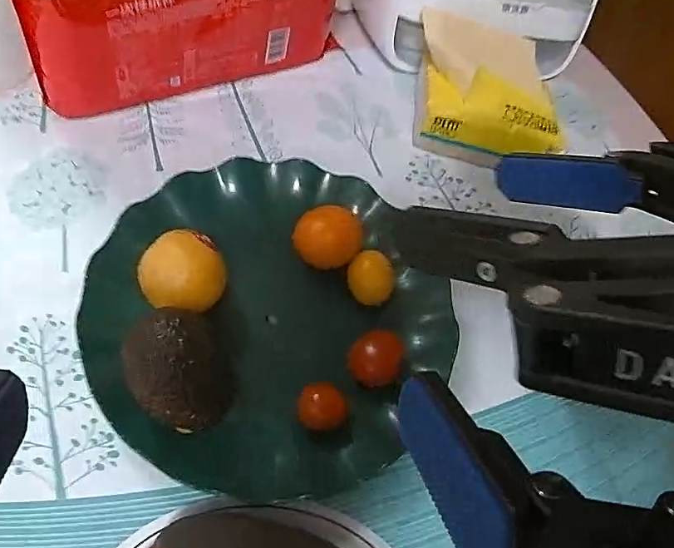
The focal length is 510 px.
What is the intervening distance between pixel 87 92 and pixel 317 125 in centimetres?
20.3

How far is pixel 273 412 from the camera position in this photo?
0.298 meters

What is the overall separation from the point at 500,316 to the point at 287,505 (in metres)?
0.202

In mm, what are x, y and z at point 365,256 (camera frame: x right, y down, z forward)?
(19, -11, 336)

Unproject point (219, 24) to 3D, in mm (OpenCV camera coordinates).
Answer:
(-89, -206, 379)

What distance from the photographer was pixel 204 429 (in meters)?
0.269

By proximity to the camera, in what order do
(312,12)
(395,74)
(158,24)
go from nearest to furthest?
(158,24) < (312,12) < (395,74)

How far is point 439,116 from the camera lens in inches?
16.16

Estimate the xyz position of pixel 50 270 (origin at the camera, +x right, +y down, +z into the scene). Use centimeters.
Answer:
(-20.2, 0.0, 32.2)

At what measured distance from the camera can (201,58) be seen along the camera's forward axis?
0.405 metres

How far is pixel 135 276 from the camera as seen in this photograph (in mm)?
315

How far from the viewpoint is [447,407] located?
0.343ft

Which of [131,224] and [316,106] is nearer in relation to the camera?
[131,224]

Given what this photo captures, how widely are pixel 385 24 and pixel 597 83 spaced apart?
1.056 ft

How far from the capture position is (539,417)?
33.3 centimetres

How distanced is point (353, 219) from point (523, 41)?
0.278 metres

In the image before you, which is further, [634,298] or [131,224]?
[131,224]

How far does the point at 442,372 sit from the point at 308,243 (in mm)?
120

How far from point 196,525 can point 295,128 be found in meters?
0.328

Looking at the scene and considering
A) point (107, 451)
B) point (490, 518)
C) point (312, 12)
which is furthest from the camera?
point (312, 12)

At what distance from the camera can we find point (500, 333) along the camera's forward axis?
36.2cm

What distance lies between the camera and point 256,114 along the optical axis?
1.433ft

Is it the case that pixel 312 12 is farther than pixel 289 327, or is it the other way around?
pixel 312 12
